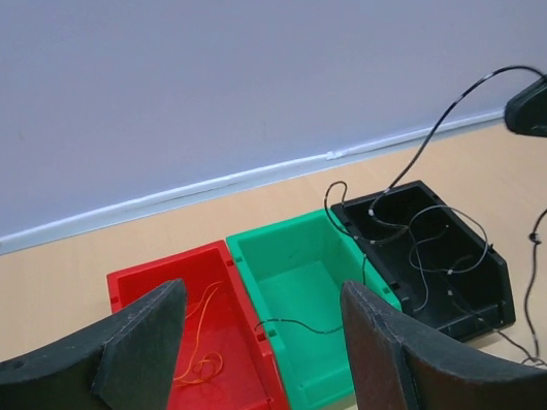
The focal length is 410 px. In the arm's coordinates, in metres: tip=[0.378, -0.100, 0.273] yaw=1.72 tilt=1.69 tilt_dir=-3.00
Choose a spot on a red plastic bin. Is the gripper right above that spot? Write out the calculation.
Red plastic bin: pixel (258, 407)
Going straight down, the gripper lands: below the picture
Offset right in the picture ~ -0.019 m
Offset up in the picture ~ 0.047 m
Picture right, in the arm's axes = (cos(yaw), sin(yaw)) = (cos(1.72), sin(1.72)) = (-0.149, 0.989)
Picture up, in the arm's axes = (-sin(yaw), cos(yaw)) = (-0.989, -0.149)
Move = offset right * picture right + offset up * picture up = -0.019 * (-0.149, 0.989) + 0.047 * (-0.989, -0.149) = (-0.044, -0.026) m
Target = tip + move = (0.378, -0.100) + (-0.044, -0.026) = (0.334, -0.126) m
Distance to move = sqrt((-0.044)**2 + (-0.026)**2) = 0.051 m
Lined up (within 0.02 m)? 0.051 >= 0.02, so no
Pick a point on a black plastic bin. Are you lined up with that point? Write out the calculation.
Black plastic bin: pixel (487, 310)
Going straight down, the gripper lands: below the picture
Offset right in the picture ~ 0.201 m
Offset up in the picture ~ 0.138 m
Picture right, in the arm's axes = (cos(yaw), sin(yaw)) = (cos(1.72), sin(1.72)) = (-0.149, 0.989)
Picture up, in the arm's axes = (-sin(yaw), cos(yaw)) = (-0.989, -0.149)
Move = offset right * picture right + offset up * picture up = 0.201 * (-0.149, 0.989) + 0.138 * (-0.989, -0.149) = (-0.166, 0.178) m
Target = tip + move = (0.378, -0.100) + (-0.166, 0.178) = (0.212, 0.078) m
Distance to move = sqrt((-0.166)**2 + 0.178**2) = 0.243 m
Lined up (within 0.02 m)? 0.243 >= 0.02, so no
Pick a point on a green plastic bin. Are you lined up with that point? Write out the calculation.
Green plastic bin: pixel (294, 262)
Going straight down, the gripper lands: below the picture
Offset right in the picture ~ 0.016 m
Offset up in the picture ~ 0.229 m
Picture right, in the arm's axes = (cos(yaw), sin(yaw)) = (cos(1.72), sin(1.72)) = (-0.149, 0.989)
Picture up, in the arm's axes = (-sin(yaw), cos(yaw)) = (-0.989, -0.149)
Move = offset right * picture right + offset up * picture up = 0.016 * (-0.149, 0.989) + 0.229 * (-0.989, -0.149) = (-0.229, -0.018) m
Target = tip + move = (0.378, -0.100) + (-0.229, -0.018) = (0.149, -0.118) m
Distance to move = sqrt((-0.229)**2 + (-0.018)**2) = 0.230 m
Lined up (within 0.02 m)? 0.230 >= 0.02, so no
